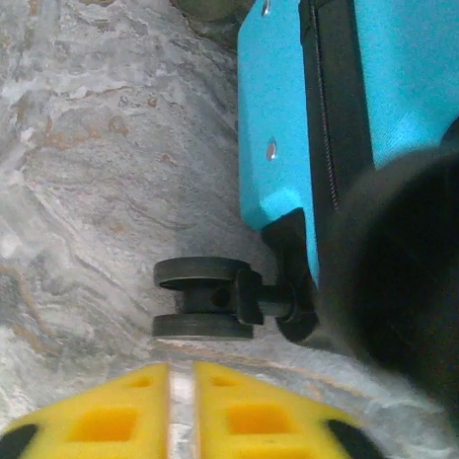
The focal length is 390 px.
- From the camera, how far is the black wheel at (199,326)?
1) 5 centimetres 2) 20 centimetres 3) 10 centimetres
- 2) 20 centimetres
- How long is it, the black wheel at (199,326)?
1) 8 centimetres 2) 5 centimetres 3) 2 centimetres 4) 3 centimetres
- 2) 5 centimetres
